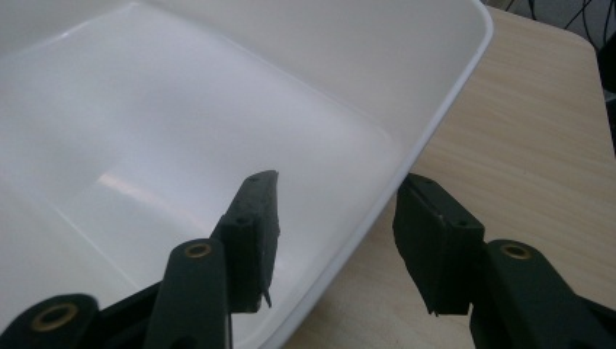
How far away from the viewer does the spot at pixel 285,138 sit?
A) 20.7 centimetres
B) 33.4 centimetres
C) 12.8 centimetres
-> A
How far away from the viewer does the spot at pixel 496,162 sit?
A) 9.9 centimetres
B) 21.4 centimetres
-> B
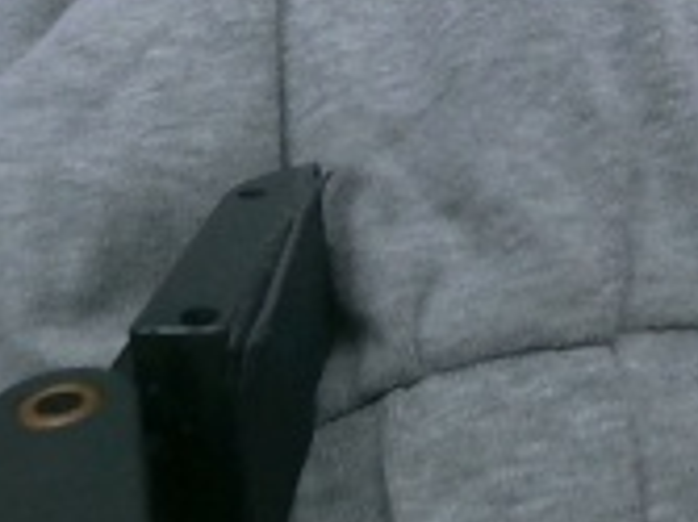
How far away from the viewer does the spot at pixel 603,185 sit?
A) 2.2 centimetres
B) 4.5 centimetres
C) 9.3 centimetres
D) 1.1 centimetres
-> C
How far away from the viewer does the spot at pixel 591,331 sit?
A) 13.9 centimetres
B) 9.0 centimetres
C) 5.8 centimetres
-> B
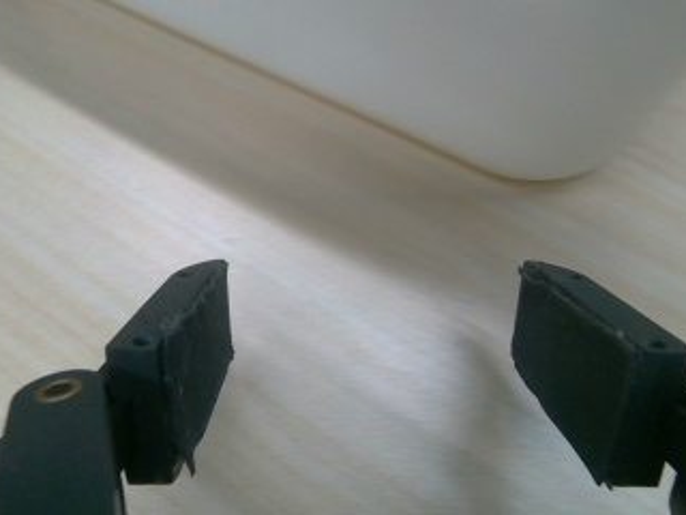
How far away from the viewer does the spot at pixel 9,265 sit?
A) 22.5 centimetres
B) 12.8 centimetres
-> B
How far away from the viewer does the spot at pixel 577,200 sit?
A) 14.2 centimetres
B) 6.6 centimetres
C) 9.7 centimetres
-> A
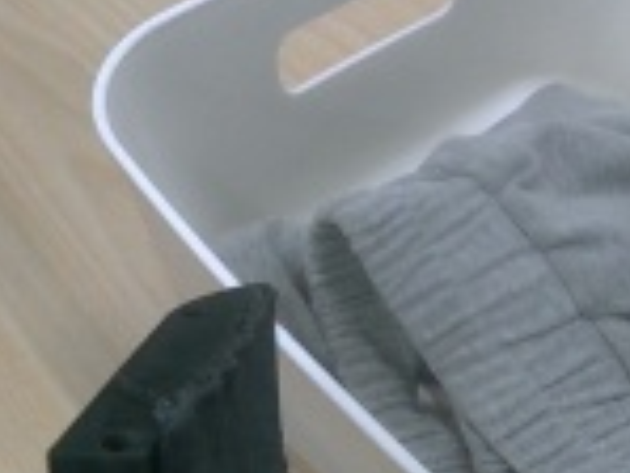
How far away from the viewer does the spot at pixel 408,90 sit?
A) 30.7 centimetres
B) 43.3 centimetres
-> A
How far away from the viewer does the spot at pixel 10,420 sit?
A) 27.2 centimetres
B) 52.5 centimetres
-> A
